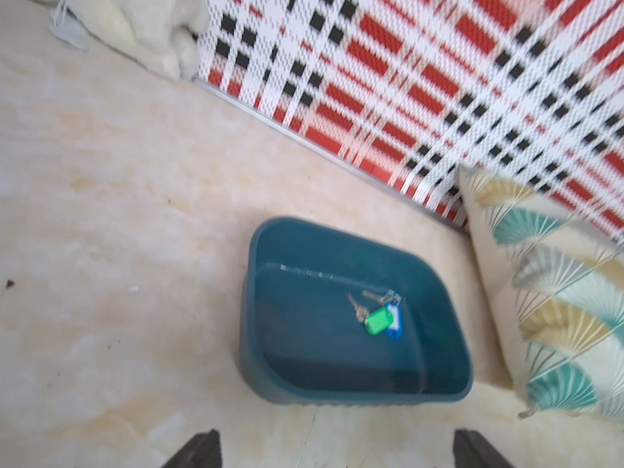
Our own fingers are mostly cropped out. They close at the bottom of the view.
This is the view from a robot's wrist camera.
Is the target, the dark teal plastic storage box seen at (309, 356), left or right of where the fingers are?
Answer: left
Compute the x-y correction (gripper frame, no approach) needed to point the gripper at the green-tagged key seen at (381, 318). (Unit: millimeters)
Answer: right: 58 millimetres; down: 137 millimetres
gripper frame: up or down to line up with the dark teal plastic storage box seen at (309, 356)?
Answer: down
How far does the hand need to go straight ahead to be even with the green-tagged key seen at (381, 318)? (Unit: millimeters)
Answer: ~258 millimetres
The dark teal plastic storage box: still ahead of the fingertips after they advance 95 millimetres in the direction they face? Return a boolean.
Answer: true
